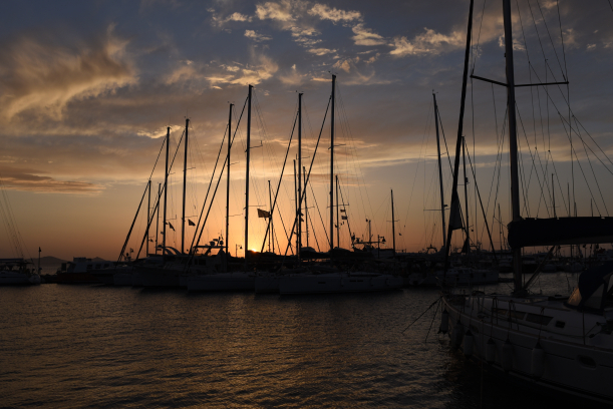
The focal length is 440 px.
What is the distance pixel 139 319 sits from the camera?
95.0ft

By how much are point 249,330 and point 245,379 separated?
947 centimetres

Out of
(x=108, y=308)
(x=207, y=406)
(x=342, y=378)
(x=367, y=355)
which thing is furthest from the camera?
(x=108, y=308)

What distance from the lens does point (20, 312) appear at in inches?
1299

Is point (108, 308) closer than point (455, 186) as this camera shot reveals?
No

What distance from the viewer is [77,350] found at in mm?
19429

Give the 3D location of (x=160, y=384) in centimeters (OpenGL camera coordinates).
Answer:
(-475, -585, -1417)

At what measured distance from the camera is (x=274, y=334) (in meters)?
22.9

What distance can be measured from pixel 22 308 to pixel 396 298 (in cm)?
3214

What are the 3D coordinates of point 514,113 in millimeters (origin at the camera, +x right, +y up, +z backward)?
(7707, 3352, -16744)

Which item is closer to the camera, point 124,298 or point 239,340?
point 239,340

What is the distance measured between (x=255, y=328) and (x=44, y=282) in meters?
64.5

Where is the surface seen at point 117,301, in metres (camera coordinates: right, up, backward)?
(-17.69, -9.12, -41.04)

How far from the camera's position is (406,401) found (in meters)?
12.6

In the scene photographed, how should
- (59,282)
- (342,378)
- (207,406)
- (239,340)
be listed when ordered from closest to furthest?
1. (207,406)
2. (342,378)
3. (239,340)
4. (59,282)

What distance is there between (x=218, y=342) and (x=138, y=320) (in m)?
10.0

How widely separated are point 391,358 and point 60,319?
918 inches

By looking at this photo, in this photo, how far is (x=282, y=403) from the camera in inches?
488

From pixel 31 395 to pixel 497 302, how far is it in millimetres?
14874

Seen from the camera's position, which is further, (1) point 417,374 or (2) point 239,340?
(2) point 239,340

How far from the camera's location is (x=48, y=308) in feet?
118

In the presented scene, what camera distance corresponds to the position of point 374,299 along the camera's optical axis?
4032 cm

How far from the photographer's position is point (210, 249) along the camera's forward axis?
200 feet
